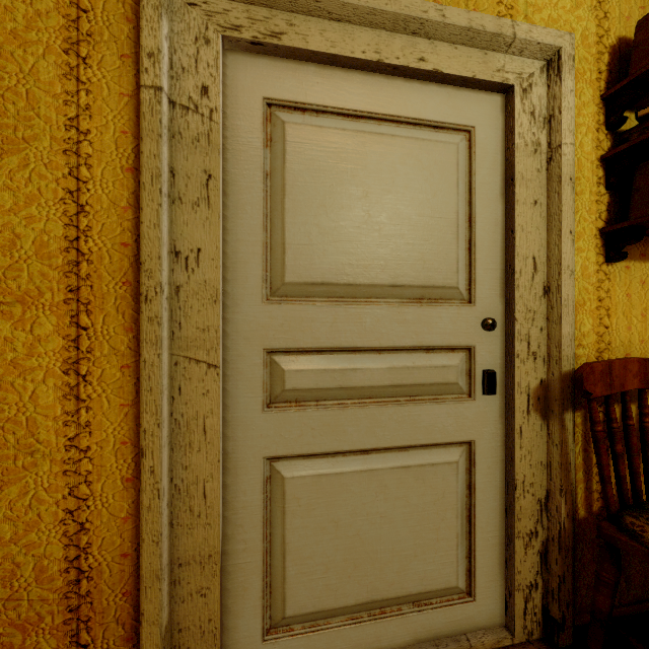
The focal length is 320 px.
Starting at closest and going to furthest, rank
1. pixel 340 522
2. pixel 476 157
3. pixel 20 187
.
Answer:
pixel 20 187, pixel 340 522, pixel 476 157

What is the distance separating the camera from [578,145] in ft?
4.32

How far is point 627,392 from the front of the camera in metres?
1.17

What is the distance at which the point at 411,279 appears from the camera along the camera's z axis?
4.02 ft

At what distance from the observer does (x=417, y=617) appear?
48.4 inches

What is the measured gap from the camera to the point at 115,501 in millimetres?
977

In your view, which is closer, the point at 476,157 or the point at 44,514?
the point at 44,514

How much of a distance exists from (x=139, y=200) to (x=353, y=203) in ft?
2.29

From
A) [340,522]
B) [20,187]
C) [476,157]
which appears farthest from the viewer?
[476,157]

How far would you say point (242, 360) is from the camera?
110 cm

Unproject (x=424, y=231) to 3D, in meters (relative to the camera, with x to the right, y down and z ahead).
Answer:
(0.38, -0.35, 1.24)

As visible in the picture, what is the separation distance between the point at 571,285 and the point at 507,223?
34 centimetres

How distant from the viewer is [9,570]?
92cm

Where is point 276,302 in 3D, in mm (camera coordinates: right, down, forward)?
(-168, -76, 1130)

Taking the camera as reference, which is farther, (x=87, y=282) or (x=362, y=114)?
(x=362, y=114)

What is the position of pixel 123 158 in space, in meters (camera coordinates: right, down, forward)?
(-0.61, -0.50, 0.98)

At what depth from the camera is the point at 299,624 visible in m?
1.16

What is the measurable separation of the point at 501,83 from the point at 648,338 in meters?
1.22

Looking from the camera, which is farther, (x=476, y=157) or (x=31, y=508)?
(x=476, y=157)

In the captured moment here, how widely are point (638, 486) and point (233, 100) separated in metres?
1.93

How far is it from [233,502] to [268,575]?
305 millimetres

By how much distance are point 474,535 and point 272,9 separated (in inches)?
80.1

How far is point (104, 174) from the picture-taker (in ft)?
3.19
